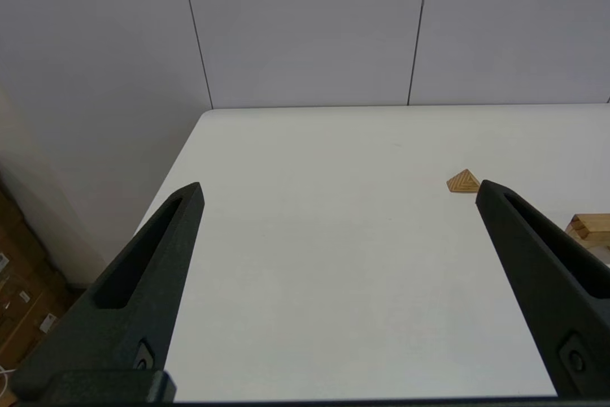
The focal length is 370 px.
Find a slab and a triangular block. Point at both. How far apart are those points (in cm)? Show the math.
Slab: at (608, 225), depth ≈ 39.3 cm
Triangular block: at (462, 182), depth ≈ 51.4 cm
Gap across the image ≈ 12.5 cm
Depth gap = 51.4 - 39.3 = 12.1 cm
Total distance = sqrt(gap across the image^2 + depth gap^2) = sqrt(12.5^2 + 12.1^2) = 17.4 cm
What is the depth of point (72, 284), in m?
1.28
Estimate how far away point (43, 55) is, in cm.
68.5
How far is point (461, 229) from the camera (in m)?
0.46
